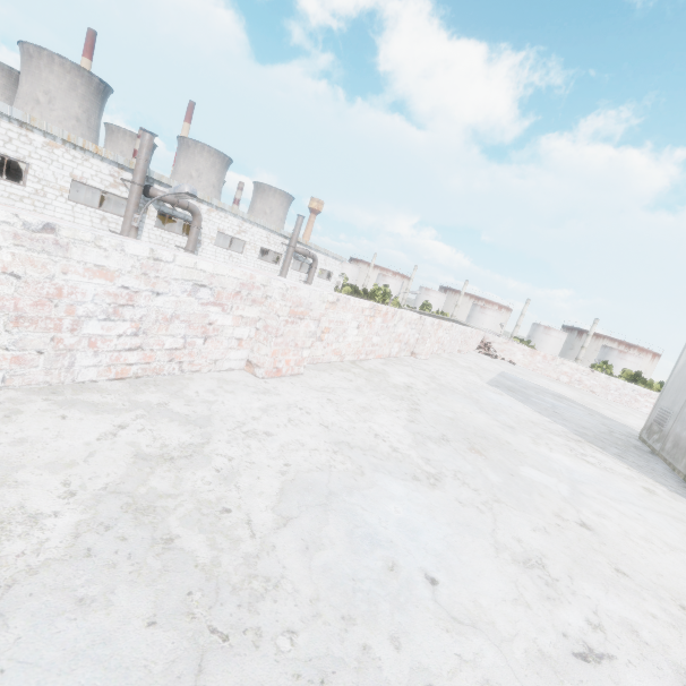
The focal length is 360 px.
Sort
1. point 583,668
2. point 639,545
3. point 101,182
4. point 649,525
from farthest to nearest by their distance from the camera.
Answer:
point 101,182 > point 649,525 > point 639,545 > point 583,668

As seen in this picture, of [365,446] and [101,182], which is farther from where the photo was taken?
[101,182]

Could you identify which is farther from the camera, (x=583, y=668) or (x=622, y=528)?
(x=622, y=528)

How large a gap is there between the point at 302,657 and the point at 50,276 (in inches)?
72.2

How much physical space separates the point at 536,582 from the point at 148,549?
159 cm

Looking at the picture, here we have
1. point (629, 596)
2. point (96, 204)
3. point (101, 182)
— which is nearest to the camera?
point (629, 596)

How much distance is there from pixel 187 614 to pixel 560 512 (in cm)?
238

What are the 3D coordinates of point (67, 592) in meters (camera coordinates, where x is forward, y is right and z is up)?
(0.94, -0.71, -0.65)

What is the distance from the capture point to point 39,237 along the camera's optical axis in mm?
1600

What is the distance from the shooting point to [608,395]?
42.0 ft

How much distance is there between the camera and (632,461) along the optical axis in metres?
4.55

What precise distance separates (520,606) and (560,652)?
178 millimetres

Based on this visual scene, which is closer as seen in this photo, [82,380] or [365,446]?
[82,380]

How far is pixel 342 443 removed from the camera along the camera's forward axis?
91.3 inches

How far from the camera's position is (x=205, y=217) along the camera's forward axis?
2446 centimetres

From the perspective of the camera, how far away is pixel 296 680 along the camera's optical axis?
91cm

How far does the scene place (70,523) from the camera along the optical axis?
3.73ft

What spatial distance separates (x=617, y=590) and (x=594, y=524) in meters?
0.72

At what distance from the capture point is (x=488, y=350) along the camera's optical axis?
1424 cm

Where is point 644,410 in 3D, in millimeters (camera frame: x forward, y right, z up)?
(12316, 10392, -2327)

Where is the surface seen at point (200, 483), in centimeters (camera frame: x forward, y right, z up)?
(151, -59, -59)

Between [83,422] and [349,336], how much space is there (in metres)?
3.13

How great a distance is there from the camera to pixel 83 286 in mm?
1816
